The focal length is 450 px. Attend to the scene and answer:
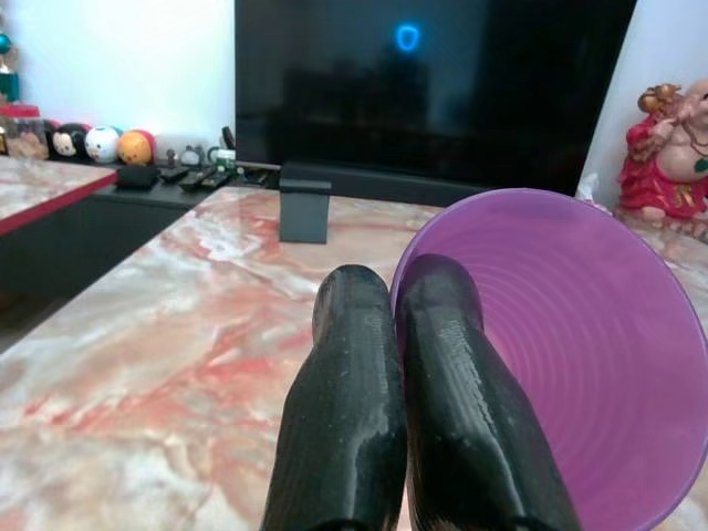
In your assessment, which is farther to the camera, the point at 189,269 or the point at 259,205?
the point at 259,205

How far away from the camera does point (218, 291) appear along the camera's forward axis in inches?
18.82

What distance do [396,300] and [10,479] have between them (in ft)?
0.95

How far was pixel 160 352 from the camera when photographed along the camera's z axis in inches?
14.71

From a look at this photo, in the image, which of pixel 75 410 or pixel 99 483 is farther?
pixel 75 410

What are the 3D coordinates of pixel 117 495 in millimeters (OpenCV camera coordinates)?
(-138, 133, 253)

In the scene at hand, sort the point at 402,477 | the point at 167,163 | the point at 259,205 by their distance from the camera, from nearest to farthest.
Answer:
the point at 402,477 → the point at 259,205 → the point at 167,163

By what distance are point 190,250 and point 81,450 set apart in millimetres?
321

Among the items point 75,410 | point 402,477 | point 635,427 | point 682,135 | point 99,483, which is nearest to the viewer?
point 402,477

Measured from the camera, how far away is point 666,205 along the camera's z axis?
1.35 metres

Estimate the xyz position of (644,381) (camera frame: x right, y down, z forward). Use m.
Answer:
(0.071, 0.029, 0.108)

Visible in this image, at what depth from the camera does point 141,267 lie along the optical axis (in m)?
0.51

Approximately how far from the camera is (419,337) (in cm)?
7.3

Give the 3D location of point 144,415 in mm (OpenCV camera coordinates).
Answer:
(-150, 106, 309)

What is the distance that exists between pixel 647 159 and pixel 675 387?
59.54 inches

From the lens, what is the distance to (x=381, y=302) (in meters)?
0.09

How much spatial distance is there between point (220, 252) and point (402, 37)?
98.5 cm

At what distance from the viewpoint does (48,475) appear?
26.0cm

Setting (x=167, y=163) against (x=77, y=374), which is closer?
(x=77, y=374)

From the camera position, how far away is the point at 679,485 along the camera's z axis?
0.09 m

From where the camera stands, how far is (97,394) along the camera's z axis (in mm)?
322

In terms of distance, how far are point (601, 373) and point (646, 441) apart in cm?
2.3

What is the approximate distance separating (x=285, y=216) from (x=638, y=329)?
1.759ft
